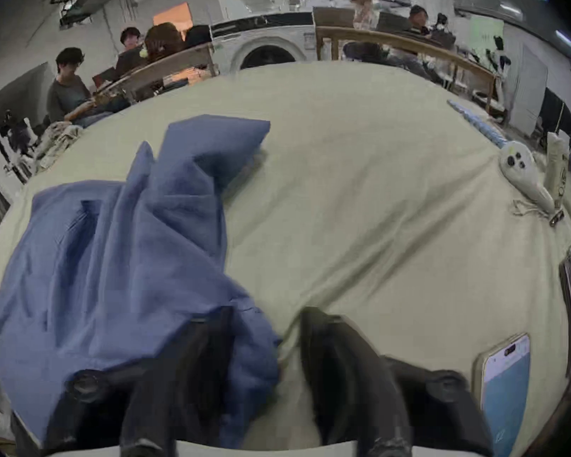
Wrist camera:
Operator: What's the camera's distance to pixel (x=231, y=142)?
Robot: Around 6.0 inches
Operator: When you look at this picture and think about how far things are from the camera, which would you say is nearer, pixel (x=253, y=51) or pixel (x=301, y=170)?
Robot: Pixel (x=301, y=170)
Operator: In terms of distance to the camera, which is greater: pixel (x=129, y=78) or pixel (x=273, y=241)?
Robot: Pixel (x=129, y=78)
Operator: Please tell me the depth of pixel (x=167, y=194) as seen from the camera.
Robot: Around 5.0 inches
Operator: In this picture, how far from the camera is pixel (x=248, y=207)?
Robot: Around 6.0 inches
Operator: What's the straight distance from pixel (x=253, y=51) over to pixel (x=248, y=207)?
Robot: Around 47.5 inches
